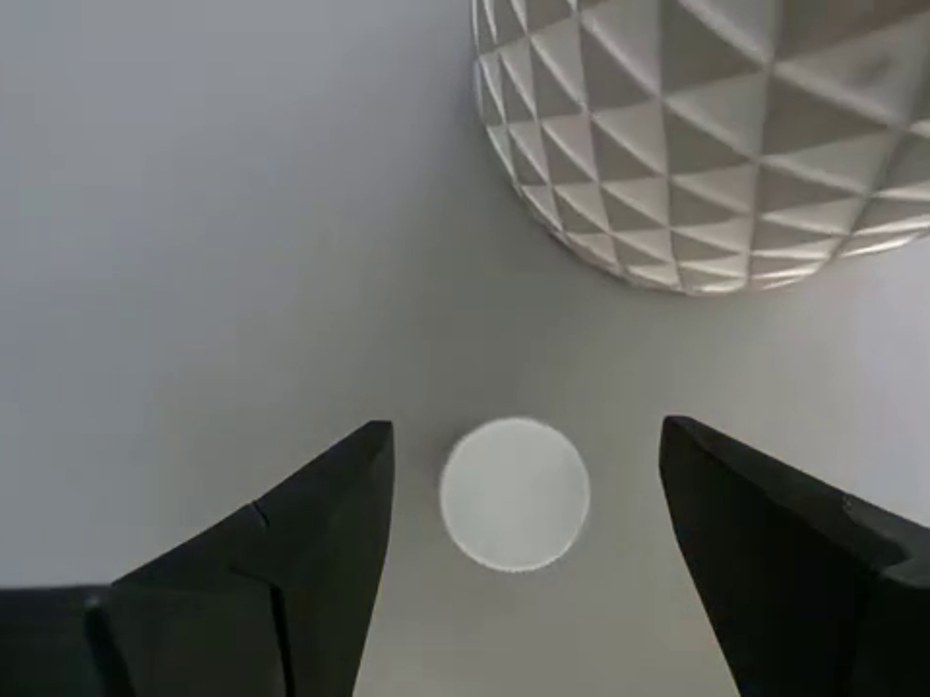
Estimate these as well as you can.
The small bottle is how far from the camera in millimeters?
I'd estimate 115 millimeters.
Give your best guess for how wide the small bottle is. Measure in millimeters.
Best guess: 28 millimeters.
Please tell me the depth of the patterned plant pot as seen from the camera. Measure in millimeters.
That's 94 millimeters.
